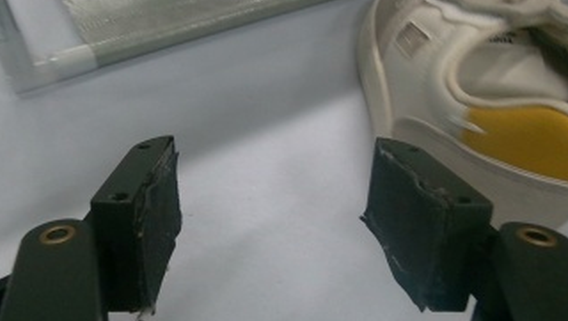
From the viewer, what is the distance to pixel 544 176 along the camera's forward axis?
0.363 feet

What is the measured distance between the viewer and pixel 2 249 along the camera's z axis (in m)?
0.12

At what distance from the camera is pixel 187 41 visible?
19.3 cm

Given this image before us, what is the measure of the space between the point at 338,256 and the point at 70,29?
0.16 metres

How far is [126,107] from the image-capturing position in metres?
0.17

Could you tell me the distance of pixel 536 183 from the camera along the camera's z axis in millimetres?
112

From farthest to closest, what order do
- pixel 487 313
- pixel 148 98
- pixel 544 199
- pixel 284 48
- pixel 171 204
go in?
1. pixel 284 48
2. pixel 148 98
3. pixel 544 199
4. pixel 171 204
5. pixel 487 313

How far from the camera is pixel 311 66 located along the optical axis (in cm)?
20.1

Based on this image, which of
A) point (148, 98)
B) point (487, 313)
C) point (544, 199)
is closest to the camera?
point (487, 313)

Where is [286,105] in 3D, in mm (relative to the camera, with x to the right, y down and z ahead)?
(1, -26, 184)

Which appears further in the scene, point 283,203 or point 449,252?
point 283,203

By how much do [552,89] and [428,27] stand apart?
47 millimetres

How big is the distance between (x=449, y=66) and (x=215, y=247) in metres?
0.10

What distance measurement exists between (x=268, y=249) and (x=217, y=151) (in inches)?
1.85

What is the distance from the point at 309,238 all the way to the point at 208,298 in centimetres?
4.5

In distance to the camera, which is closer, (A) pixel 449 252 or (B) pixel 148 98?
(A) pixel 449 252

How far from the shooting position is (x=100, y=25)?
0.610 feet

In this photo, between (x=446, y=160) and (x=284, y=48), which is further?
(x=284, y=48)

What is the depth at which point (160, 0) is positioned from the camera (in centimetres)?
20.4

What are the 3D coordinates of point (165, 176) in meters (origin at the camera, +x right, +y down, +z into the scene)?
(-0.029, 0.004, 0.093)

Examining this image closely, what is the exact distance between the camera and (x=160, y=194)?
0.09m

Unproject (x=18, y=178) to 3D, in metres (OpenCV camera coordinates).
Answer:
(-0.101, 0.007, 0.137)
